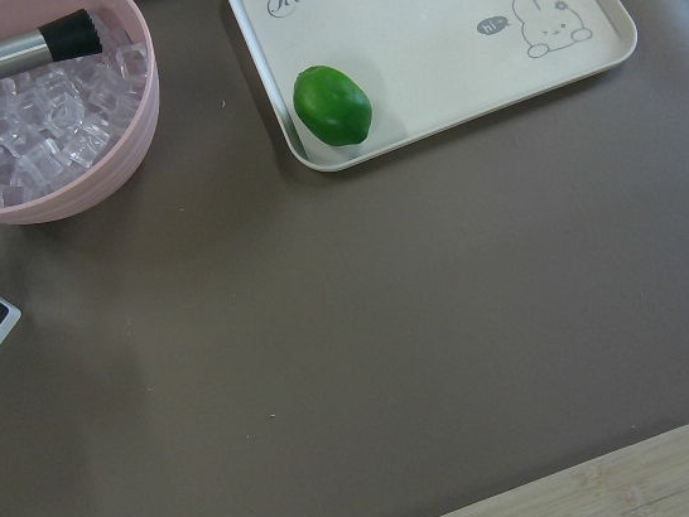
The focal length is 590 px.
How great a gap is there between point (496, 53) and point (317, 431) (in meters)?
0.34

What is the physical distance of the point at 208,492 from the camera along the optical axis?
0.40 m

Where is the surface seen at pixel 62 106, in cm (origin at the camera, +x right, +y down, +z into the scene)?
(-20.0, -10.8, 41.2)

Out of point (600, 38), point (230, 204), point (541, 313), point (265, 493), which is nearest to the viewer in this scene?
point (265, 493)

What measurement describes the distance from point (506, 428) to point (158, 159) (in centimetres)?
33.5

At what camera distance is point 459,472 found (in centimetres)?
40.0

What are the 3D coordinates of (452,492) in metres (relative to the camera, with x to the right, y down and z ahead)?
(0.072, 0.156, 0.396)

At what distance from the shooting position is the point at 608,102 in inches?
18.86

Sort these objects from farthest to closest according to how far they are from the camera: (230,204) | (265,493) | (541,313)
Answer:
(230,204)
(541,313)
(265,493)

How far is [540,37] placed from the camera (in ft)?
1.63

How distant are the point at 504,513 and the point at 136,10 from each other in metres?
0.41

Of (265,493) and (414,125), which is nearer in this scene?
(265,493)

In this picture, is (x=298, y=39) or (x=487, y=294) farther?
(x=298, y=39)

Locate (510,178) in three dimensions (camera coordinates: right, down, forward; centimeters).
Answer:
(13.0, -6.3, 46.2)

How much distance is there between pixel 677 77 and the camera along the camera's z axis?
0.48 metres

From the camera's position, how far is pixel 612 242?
444 millimetres

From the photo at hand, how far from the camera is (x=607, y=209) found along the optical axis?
0.45m

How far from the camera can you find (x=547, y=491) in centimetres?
38.3

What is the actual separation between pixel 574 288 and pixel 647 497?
14.4 cm

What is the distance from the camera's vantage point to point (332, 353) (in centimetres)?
42.5

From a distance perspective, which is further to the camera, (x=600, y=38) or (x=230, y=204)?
(x=600, y=38)

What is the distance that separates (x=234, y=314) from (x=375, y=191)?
0.475 ft

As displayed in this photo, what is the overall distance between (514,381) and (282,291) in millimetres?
179
